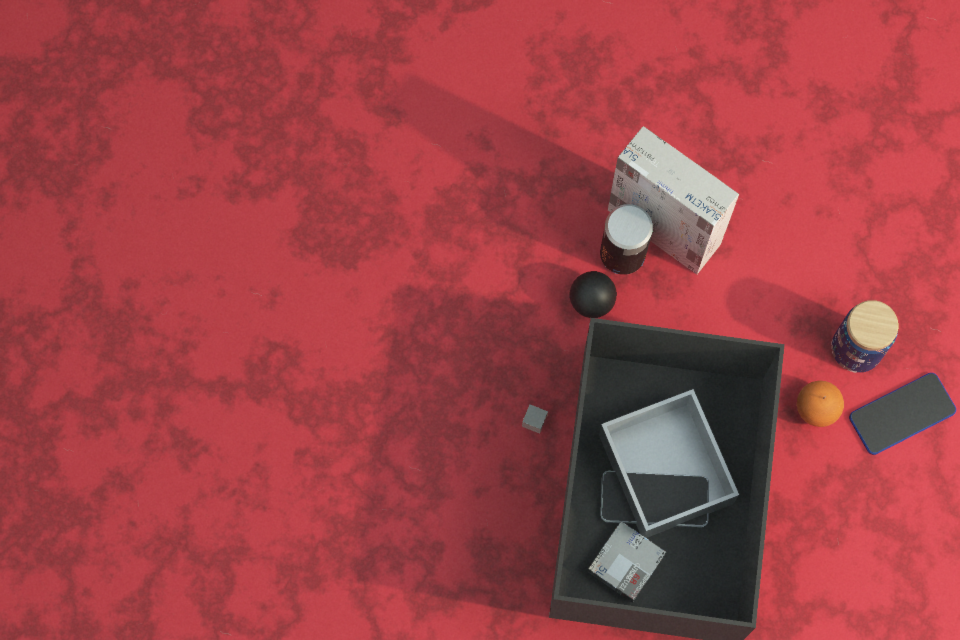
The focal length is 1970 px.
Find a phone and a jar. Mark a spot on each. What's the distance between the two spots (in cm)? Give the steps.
Phone: pixel (902, 413), depth ≈ 276.1 cm
Jar: pixel (865, 336), depth ≈ 267.3 cm
Offset across the image ≈ 12.9 cm
Depth offset = 276.1 - 267.3 = 8.8 cm
Distance = sqrt(offset across the image^2 + depth offset^2) = sqrt(12.9^2 + 8.8^2) = 15.6 cm
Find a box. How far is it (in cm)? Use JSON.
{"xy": [673, 198], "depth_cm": 264.0}
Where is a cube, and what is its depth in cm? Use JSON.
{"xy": [534, 419], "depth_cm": 273.8}
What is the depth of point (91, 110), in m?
2.90
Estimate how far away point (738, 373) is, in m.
2.77
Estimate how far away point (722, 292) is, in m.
2.82
